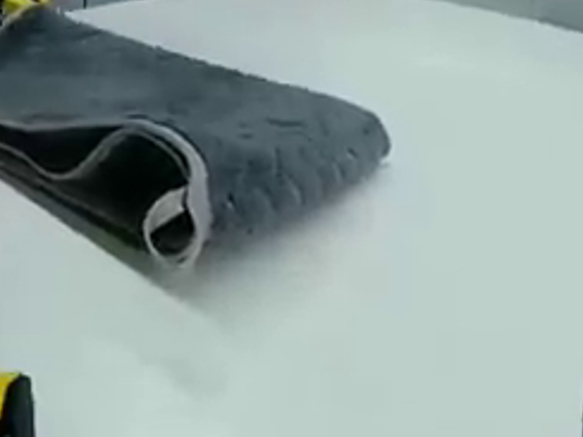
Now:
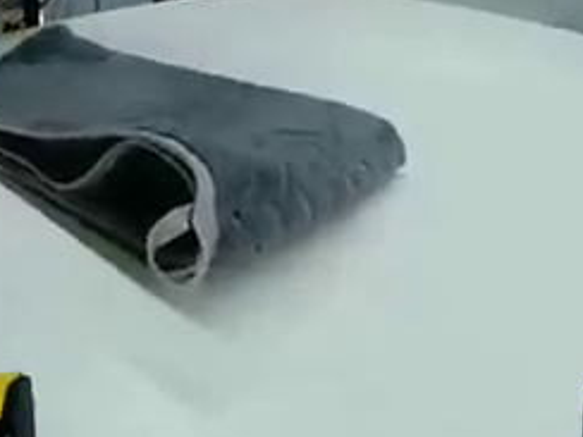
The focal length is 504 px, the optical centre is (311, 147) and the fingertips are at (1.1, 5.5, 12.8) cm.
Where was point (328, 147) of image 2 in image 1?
[316, 137]
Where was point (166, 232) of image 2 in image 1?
[161, 215]
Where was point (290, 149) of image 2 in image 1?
[279, 138]
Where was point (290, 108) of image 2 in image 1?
[279, 100]
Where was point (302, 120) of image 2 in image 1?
[291, 111]
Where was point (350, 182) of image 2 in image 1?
[337, 171]
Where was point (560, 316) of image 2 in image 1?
[548, 307]
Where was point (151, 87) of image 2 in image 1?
[142, 78]
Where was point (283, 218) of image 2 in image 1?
[273, 203]
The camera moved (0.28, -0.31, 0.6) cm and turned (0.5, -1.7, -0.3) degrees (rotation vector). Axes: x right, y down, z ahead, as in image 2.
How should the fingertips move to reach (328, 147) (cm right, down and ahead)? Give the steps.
In image 1: (316, 137)
Lens distortion: small
Without the rotation = (316, 137) rotated by (-0.5, 1.7, 0.3) degrees = (331, 141)
Disparity in y = 141 - 147 = -6 px, too small to triangulate
Depth by eye: about 26.8 cm
Right of the camera = (x - centre x) * depth / focal length = (328 - 311) * 26.8 / 504 = 0.9 cm
Down from the camera = (y - centre y) * depth / focal length = (147 - 147) * 26.8 / 504 = 0.0 cm
Offset = (right, down, depth) - fingertips = (0.9, 0.0, 26.8) - (1.1, 5.5, 12.8) = (-0.2, -5.5, 14.0) cm
Would the fingertips close on that exact spot? no
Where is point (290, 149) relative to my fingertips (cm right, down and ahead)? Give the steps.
In image 1: (279, 138)
Lens distortion: small
Without the rotation = (279, 138) rotated by (-0.5, 1.7, 0.3) degrees = (294, 142)
Disparity in y = 142 - 149 = -7 px, too small to triangulate
Depth by eye: about 25.5 cm
Right of the camera = (x - centre x) * depth / focal length = (290 - 311) * 25.5 / 504 = -1.1 cm
Down from the camera = (y - centre y) * depth / focal length = (149 - 147) * 25.5 / 504 = 0.1 cm
Offset = (right, down, depth) - fingertips = (-1.1, 0.1, 25.5) - (1.1, 5.5, 12.8) = (-2.2, -5.4, 12.7) cm
Would the fingertips close on that exact spot? no
